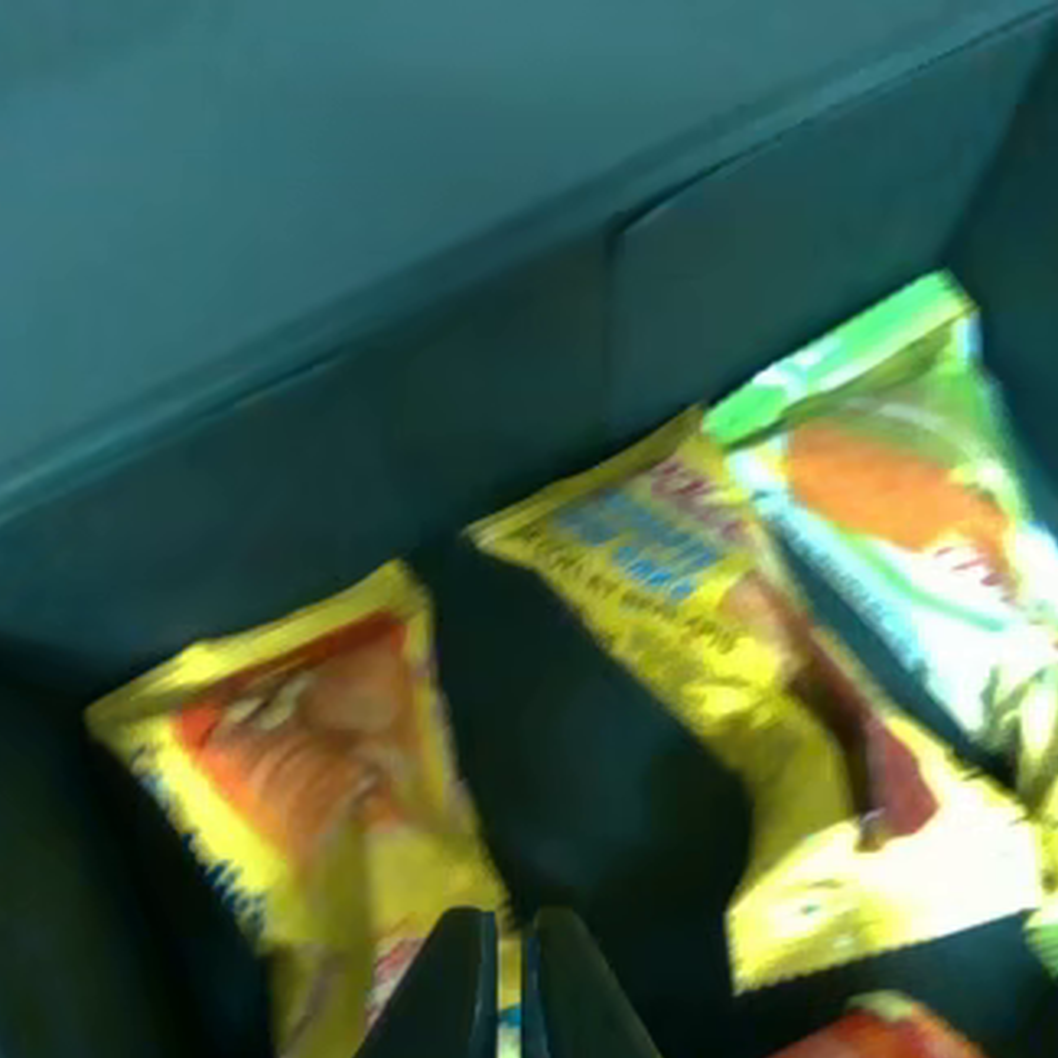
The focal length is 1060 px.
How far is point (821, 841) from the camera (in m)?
0.156
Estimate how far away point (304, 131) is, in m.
0.196
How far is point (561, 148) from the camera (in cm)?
16.1
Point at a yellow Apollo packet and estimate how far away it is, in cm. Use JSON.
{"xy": [890, 841], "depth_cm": 15.7}
